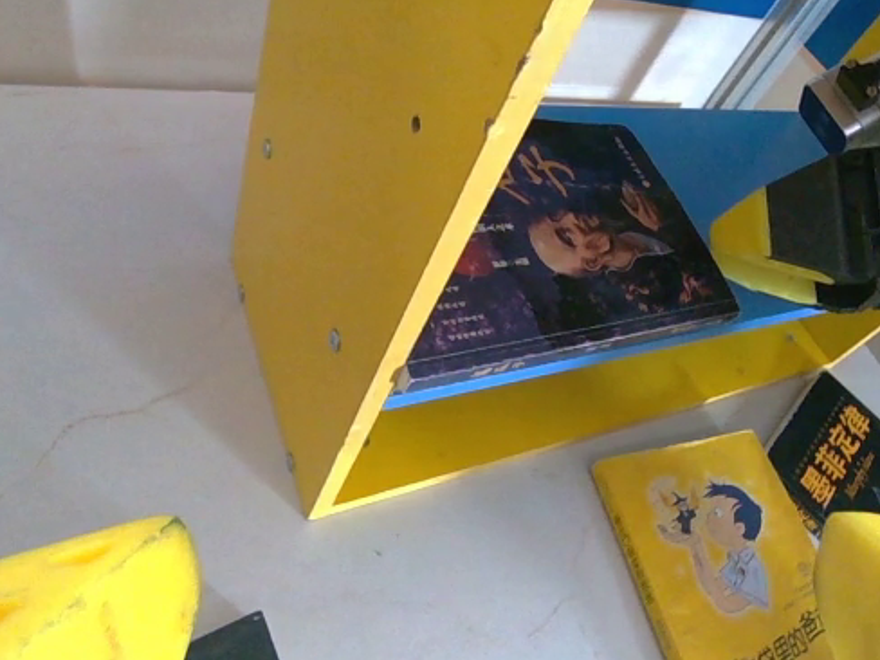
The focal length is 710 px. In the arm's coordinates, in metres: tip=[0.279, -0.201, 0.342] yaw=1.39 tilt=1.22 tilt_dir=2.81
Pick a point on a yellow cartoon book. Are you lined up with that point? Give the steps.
Yellow cartoon book: at (707, 527)
Spot straight below the gripper: below the image
Offset right in the image ≈ 0.276 m
Offset up in the image ≈ 0.174 m
Image right, in the arm's axes = (cos(yaw), sin(yaw)) = (cos(1.39), sin(1.39)) = (0.180, 0.984)
Image up, in the arm's axes = (-sin(yaw), cos(yaw)) = (-0.984, 0.180)
Move = offset right * image right + offset up * image up = 0.276 * (0.180, 0.984) + 0.174 * (-0.984, 0.180) = (-0.122, 0.303) m
New position = tip + move = (0.279, -0.201) + (-0.122, 0.303) = (0.157, 0.102) m
Length of the move = sqrt((-0.122)^2 + 0.303^2) = 0.327 m
Lined up (within 0.02 m)? 0.327 >= 0.02, so no
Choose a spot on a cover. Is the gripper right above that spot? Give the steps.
Cover: at (585, 260)
Spot straight below the gripper: below the image
Offset right in the image ≈ 0.105 m
Offset up in the image ≈ 0.226 m
Image right, in the arm's axes = (cos(yaw), sin(yaw)) = (cos(1.39), sin(1.39)) = (0.180, 0.984)
Image up, in the arm's axes = (-sin(yaw), cos(yaw)) = (-0.984, 0.180)
Move = offset right * image right + offset up * image up = 0.105 * (0.180, 0.984) + 0.226 * (-0.984, 0.180) = (-0.203, 0.144) m
New position = tip + move = (0.279, -0.201) + (-0.203, 0.144) = (0.076, -0.057) m
Length of the move = sqrt((-0.203)^2 + 0.144^2) = 0.249 m
Lined up (within 0.02 m)? 0.249 >= 0.02, so no
